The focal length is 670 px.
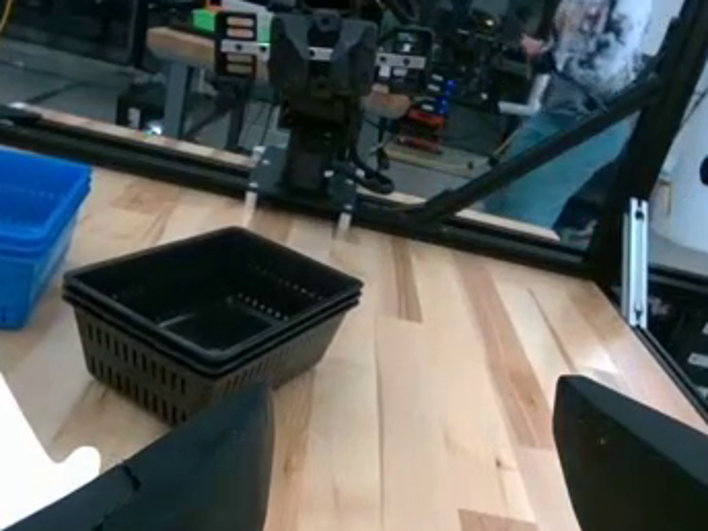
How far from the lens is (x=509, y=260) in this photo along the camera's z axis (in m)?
0.80

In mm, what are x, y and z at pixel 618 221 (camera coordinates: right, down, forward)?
(312, -52, 787)

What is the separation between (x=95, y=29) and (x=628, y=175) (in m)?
4.50

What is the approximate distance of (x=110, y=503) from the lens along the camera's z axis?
64 mm

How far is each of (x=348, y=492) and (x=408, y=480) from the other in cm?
4.0

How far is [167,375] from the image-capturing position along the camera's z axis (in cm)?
34.8

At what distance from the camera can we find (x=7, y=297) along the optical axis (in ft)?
1.32

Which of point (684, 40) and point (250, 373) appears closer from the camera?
point (250, 373)

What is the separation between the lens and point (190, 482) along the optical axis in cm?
6.9

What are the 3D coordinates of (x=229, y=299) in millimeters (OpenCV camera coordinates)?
(-92, 26, 494)

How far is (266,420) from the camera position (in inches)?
3.80

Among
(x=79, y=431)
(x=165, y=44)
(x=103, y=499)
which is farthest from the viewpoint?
(x=165, y=44)

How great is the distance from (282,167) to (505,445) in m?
0.46

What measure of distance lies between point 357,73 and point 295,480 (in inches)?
13.53

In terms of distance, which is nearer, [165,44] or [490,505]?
[490,505]

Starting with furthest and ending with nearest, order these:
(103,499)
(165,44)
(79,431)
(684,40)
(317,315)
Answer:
1. (165,44)
2. (684,40)
3. (317,315)
4. (79,431)
5. (103,499)

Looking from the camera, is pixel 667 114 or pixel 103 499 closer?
pixel 103 499

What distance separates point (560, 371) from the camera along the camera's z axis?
56.2 cm

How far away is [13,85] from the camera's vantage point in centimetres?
407.4

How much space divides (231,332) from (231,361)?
121mm

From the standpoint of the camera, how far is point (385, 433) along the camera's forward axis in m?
0.42

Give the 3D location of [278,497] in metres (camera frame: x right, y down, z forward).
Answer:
(-0.039, 0.121, 0.341)

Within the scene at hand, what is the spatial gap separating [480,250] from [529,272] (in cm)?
6.3
